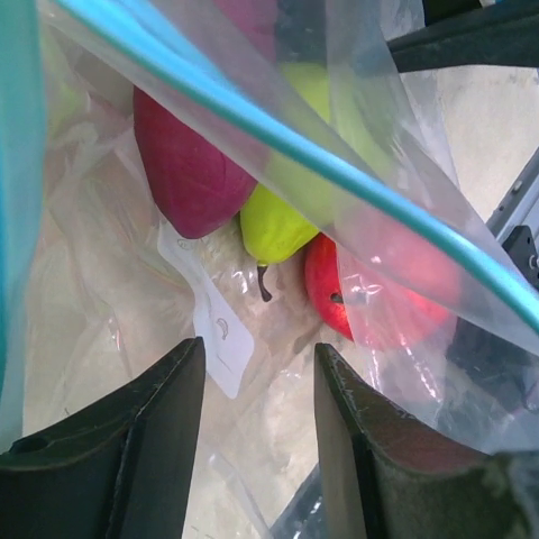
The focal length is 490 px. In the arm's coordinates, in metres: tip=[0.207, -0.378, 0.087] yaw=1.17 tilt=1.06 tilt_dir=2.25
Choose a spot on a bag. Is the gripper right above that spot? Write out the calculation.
Bag: at (135, 286)
Where the gripper would land: (146, 332)
Offset right in the picture ≈ -0.006 m
Offset up in the picture ≈ 0.019 m
Picture right, in the arm's axes = (cos(yaw), sin(yaw)) = (cos(1.17), sin(1.17)) = (0.390, 0.921)
Picture up, in the arm's axes = (-sin(yaw), cos(yaw)) = (-0.921, 0.390)
Move = offset right · picture right + offset up · picture up = -0.006 · (0.390, 0.921) + 0.019 · (-0.921, 0.390) = (-0.020, 0.002) m
Target = tip + move = (0.207, -0.378) + (-0.020, 0.002) = (0.187, -0.376) m
Distance to move = √((-0.020)² + 0.002²) = 0.02010 m
Lined up (within 0.02 m)? 0.02010 ≥ 0.02, so no
